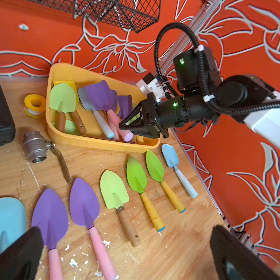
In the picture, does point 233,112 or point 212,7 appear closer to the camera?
point 233,112

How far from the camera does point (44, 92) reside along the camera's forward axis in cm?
49.4

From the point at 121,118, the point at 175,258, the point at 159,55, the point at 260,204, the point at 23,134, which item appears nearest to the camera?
the point at 23,134

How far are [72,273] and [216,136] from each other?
2.119 feet

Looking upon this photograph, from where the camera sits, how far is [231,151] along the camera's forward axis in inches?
27.31

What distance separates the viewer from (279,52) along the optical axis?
547mm

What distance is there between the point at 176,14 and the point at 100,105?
414 millimetres

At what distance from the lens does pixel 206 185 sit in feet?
2.591

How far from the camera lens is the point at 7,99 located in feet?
1.378

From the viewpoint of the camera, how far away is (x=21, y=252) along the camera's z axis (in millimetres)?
76

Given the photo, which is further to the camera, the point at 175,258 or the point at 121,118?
the point at 121,118

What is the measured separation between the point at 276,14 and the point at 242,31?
0.088m

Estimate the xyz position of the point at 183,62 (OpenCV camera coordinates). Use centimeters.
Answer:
(8.8, -15.0, 35.7)

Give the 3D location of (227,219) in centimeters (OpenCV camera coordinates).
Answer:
(35.8, 30.9, 74.9)

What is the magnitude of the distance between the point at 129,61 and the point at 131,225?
573 millimetres

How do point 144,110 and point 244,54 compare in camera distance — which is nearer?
point 144,110

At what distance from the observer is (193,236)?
21.59 inches

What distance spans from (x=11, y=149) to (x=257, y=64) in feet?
2.485

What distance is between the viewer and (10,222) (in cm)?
30.9

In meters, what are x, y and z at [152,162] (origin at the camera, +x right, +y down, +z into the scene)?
(0.042, 0.070, 0.590)

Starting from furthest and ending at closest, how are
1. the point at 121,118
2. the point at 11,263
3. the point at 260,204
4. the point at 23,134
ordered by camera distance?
the point at 260,204 → the point at 121,118 → the point at 23,134 → the point at 11,263

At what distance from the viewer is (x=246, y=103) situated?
0.975 ft

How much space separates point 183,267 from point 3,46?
72.5 centimetres
